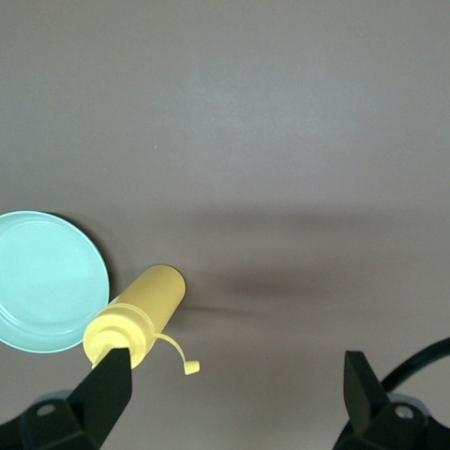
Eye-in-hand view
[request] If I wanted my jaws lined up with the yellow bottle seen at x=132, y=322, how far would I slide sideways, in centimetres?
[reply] 11.2 centimetres left.
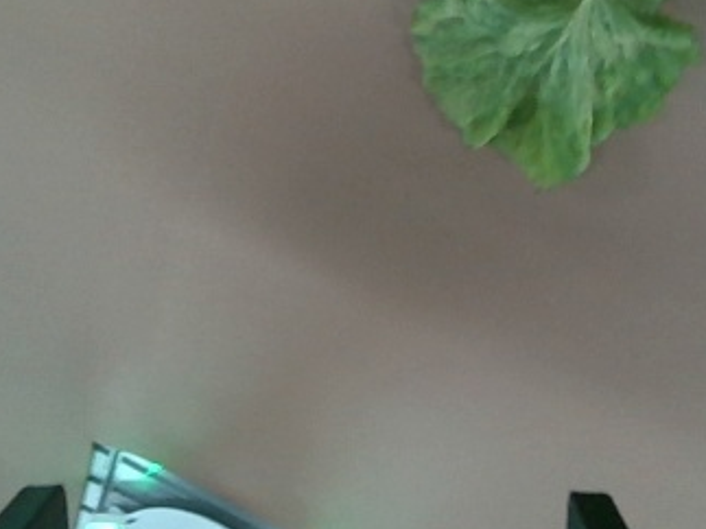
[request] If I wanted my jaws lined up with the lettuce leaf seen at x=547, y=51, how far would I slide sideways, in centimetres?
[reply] 8.8 centimetres right.
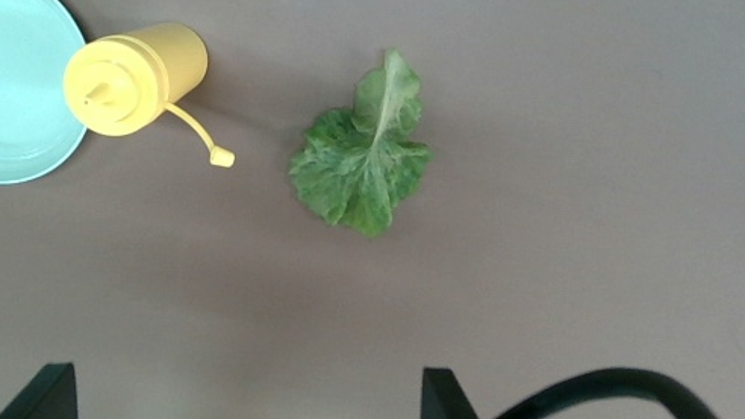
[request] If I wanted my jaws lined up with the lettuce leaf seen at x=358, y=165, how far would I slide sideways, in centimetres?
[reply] 7.3 centimetres right.
